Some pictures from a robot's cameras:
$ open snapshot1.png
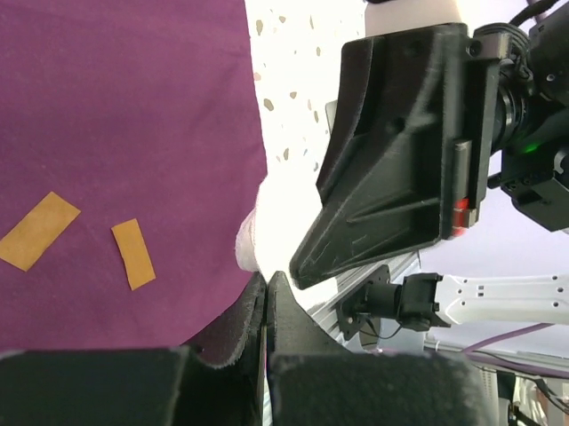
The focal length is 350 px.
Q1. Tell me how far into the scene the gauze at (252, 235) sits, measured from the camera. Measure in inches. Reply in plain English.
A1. Its depth is about 5 in.

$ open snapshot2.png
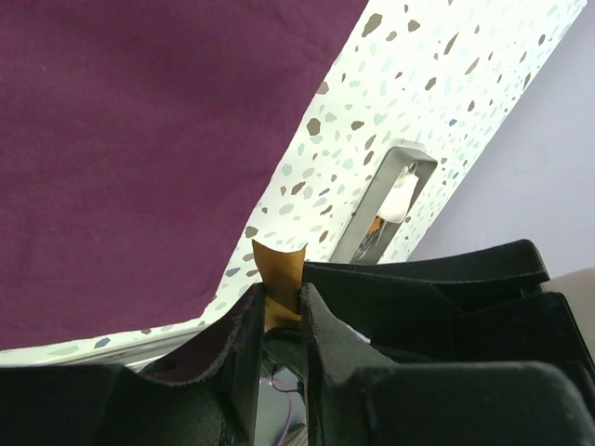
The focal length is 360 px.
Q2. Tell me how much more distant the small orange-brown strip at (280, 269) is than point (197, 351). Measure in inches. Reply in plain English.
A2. About 2 in.

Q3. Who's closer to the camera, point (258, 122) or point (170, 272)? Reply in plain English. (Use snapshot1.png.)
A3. Point (170, 272), by the look of it.

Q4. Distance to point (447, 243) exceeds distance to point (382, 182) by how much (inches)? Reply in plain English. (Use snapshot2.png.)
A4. 10 in.

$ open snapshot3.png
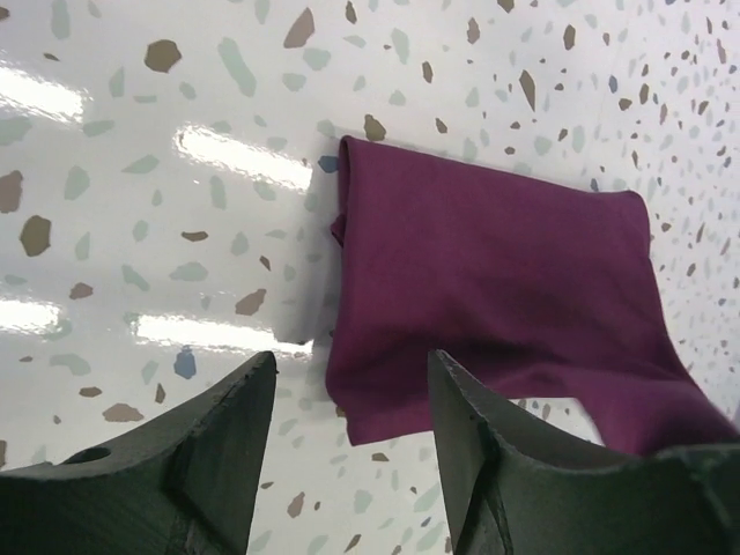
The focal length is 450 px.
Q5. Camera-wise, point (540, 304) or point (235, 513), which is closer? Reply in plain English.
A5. Point (235, 513) is closer to the camera.

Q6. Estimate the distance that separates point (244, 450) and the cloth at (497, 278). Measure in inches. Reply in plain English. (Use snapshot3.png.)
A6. Estimated: 10 in.

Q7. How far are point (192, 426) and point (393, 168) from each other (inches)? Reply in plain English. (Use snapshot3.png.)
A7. ~9 in

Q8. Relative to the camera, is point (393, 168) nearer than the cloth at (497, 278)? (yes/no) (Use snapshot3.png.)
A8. yes

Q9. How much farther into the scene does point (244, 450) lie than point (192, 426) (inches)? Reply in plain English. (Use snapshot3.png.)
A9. Close to 1 in.

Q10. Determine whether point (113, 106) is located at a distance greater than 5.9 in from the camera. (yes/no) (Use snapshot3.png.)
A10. yes

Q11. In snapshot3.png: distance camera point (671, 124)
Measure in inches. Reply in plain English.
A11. Roughly 18 in from the viewpoint.

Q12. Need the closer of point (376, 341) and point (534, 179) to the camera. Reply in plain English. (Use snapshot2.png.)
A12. Point (376, 341), I think.

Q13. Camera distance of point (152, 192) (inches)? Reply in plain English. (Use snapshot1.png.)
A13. Depth: 13 in.

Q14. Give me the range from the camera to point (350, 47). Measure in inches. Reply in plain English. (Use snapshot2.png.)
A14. That's 13 in.

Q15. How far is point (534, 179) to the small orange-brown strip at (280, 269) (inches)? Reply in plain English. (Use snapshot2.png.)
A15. About 25 in, straight-line.

